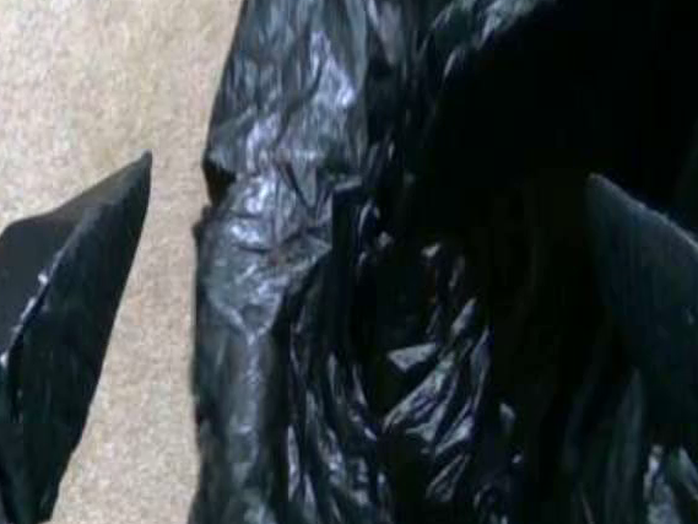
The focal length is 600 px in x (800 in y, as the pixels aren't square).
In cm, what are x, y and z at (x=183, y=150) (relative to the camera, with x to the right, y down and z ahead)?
(-10.7, -5.4, 37.9)

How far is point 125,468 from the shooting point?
335mm

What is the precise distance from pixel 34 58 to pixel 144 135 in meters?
0.09

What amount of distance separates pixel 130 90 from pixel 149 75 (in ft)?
0.05

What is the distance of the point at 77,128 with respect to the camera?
37.8 centimetres

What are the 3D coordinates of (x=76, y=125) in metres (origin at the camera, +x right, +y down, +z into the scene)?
(-0.178, -0.067, 0.378)

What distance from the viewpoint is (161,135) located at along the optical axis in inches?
15.00

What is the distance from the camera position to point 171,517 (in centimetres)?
33.1

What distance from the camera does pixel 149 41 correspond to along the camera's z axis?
0.40m

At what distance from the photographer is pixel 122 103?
0.38 metres

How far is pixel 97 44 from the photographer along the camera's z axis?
0.39 m

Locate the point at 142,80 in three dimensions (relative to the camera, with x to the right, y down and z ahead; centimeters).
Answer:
(-13.8, -9.1, 38.8)

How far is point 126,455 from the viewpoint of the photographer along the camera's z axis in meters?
0.34

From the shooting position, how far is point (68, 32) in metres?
0.39

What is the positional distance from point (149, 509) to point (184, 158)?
0.16 meters
